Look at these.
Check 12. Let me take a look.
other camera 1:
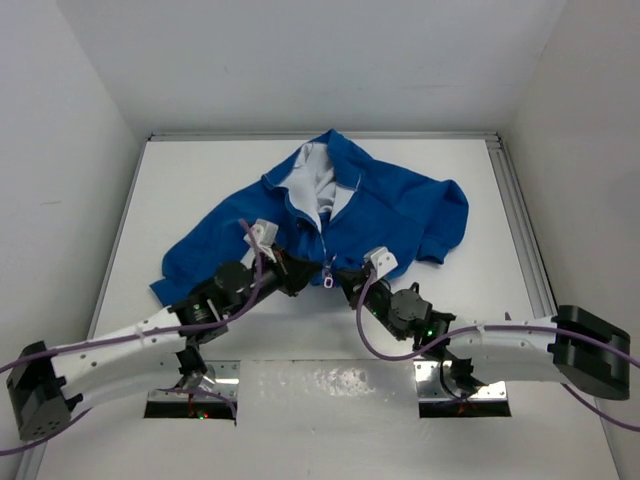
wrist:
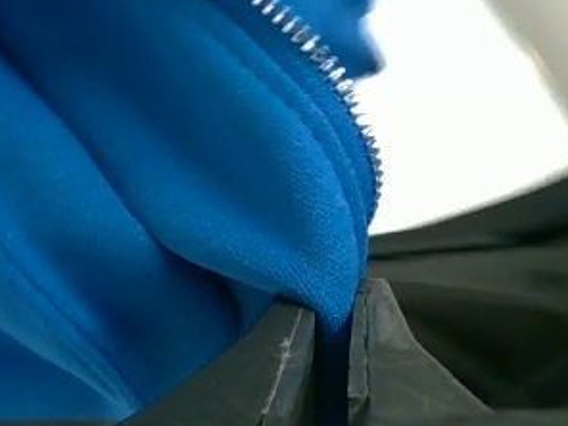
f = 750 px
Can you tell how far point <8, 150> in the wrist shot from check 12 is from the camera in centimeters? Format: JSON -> {"value_cm": 15.7}
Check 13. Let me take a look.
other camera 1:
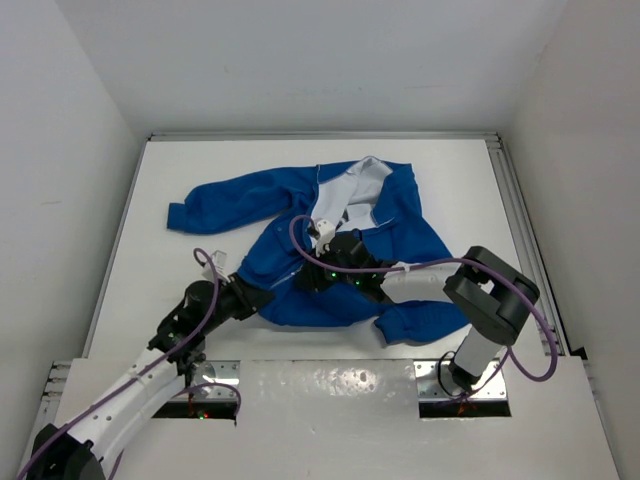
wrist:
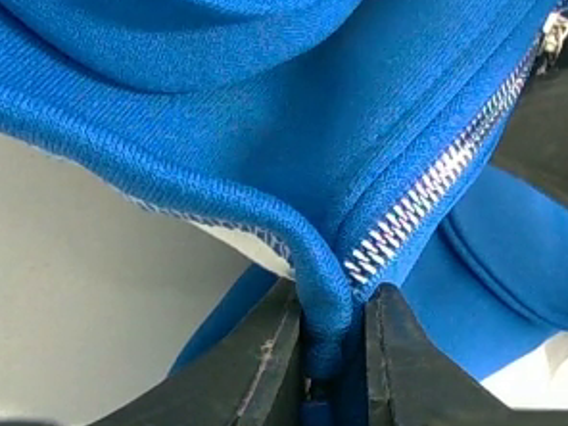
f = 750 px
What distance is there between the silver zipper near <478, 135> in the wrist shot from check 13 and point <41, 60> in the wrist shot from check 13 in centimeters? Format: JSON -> {"value_cm": 8.6}
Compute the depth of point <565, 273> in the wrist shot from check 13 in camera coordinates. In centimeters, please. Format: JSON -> {"value_cm": 27.1}
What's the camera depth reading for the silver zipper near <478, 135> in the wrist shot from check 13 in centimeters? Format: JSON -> {"value_cm": 15.6}
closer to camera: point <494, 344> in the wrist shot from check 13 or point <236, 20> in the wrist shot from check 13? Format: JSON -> {"value": "point <236, 20> in the wrist shot from check 13"}
